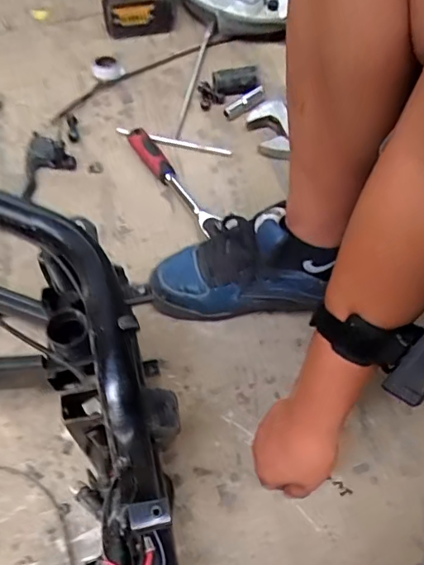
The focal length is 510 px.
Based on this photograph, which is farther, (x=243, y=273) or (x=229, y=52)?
(x=229, y=52)

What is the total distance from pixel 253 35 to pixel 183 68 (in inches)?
5.46

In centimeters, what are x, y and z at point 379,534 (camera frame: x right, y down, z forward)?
(18.2, 27.5, 52.7)

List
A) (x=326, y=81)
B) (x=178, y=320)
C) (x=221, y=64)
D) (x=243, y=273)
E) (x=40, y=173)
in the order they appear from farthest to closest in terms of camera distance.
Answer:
1. (x=221, y=64)
2. (x=40, y=173)
3. (x=178, y=320)
4. (x=243, y=273)
5. (x=326, y=81)

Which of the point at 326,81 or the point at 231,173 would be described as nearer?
the point at 326,81

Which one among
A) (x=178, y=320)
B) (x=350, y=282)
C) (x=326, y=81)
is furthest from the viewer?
(x=178, y=320)

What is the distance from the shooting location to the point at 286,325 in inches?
26.02

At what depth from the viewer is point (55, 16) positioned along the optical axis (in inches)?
39.05

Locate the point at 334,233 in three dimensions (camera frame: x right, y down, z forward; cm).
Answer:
(12.5, -4.6, 54.5)

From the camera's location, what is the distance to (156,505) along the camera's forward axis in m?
0.32

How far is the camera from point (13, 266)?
67.1 centimetres

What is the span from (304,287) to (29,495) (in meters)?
0.39

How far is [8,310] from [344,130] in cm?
43.5

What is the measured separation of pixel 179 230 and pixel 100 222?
11.6 cm

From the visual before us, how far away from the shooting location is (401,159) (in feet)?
1.15

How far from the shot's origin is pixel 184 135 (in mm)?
830

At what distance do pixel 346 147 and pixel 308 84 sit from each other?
0.06 m

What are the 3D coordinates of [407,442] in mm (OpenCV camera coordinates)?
(228, 189, 582)

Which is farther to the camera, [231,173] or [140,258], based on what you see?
[231,173]

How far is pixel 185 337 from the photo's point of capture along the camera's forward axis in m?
0.64

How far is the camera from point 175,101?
0.88 meters

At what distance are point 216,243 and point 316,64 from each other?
0.26 m

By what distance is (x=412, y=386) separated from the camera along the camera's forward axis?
1.336 ft
